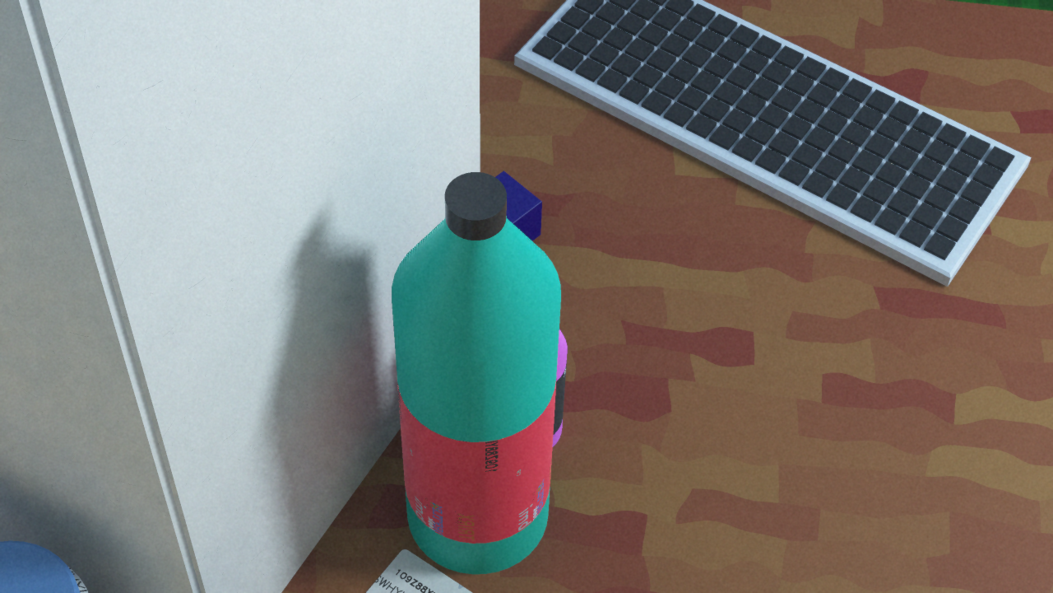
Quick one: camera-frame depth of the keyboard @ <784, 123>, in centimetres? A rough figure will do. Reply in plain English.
The distance between the lens and the keyboard @ <784, 123> is 129 centimetres.
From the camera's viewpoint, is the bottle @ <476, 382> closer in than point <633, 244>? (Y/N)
Y
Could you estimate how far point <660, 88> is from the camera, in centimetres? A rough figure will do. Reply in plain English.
From where the picture was taken, point <660, 88> is about 130 centimetres away.
